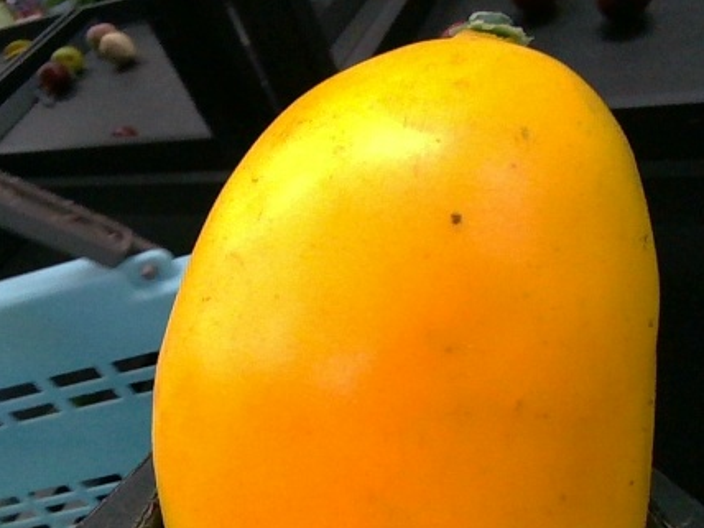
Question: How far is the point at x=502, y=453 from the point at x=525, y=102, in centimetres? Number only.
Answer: 3.8

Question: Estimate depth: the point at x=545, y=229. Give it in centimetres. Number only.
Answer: 6.7

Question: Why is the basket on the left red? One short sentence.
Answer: The basket on the left is light blue, not red.

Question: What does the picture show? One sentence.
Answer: A large yellow-orange fruit is seen close up, with a light blue basket and dark shelves holding small fruit-like items behind it.

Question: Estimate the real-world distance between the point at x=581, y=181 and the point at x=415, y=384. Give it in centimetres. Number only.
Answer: 2.8

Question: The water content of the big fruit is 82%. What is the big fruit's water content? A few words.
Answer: 82% water

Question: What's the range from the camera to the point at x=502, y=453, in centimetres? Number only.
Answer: 6.4

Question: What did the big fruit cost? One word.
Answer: Unknown

